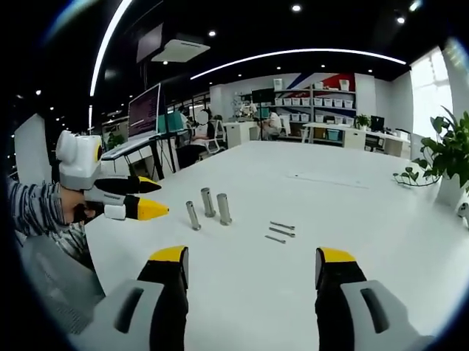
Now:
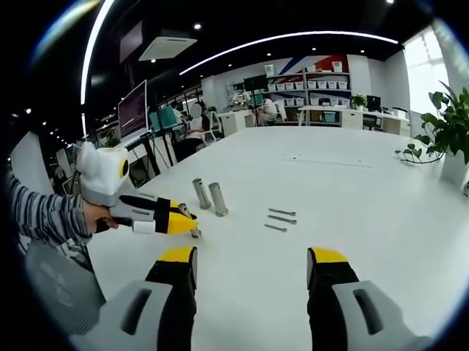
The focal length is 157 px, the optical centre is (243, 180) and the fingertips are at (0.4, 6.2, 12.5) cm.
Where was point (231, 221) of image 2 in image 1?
[234, 230]
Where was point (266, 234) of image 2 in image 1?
[267, 245]
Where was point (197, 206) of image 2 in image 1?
[202, 213]
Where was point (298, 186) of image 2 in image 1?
[298, 202]
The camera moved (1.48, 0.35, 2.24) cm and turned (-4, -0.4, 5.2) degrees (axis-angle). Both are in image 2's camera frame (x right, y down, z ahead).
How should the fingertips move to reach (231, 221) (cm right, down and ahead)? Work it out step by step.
Match in image 1: (234, 230)
Lens distortion: small
Corrected for the turn = (234, 230) rotated by (4, 0.4, -5.2) degrees = (239, 219)
Parallax in x = 239 − 231 = 8 px, too small to triangulate
Estimated depth ≈ 27.5 cm
Right of the camera ≈ -2.2 cm
Down from the camera ≈ 7.3 cm
Offset = (right, down, depth) − fingertips = (-2.2, 7.3, 27.5) − (0.4, 6.2, 12.5) = (-2.6, 1.1, 15.0) cm
Would closing now pinch that exact spot? no
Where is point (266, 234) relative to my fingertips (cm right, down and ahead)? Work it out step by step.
Match in image 1: (267, 245)
Lens distortion: small
Corrected for the turn = (267, 245) rotated by (4, 0.4, -5.2) degrees = (273, 230)
Parallax in x = 273 − 266 = 7 px, too small to triangulate
Estimated depth ≈ 23.3 cm
Right of the camera ≈ 3.7 cm
Down from the camera ≈ 8.5 cm
Offset = (right, down, depth) − fingertips = (3.7, 8.5, 23.3) − (0.4, 6.2, 12.5) = (3.3, 2.3, 10.8) cm
Would closing now pinch that exact spot? no
